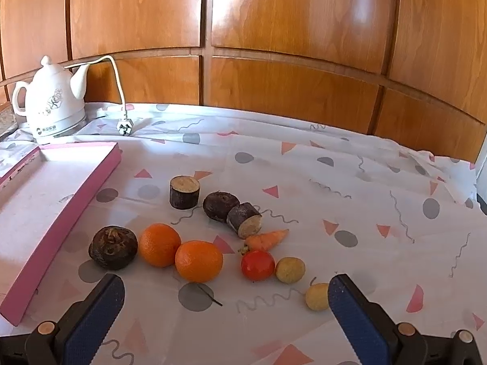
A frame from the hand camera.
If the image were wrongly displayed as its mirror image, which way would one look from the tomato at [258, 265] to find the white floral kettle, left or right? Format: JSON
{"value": "right"}
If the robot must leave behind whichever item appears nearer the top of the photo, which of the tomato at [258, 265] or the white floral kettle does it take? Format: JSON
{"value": "the tomato"}
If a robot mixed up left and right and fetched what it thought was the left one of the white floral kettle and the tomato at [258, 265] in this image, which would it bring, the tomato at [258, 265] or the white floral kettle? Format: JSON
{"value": "the tomato"}
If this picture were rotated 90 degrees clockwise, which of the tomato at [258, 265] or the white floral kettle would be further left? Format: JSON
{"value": "the tomato"}
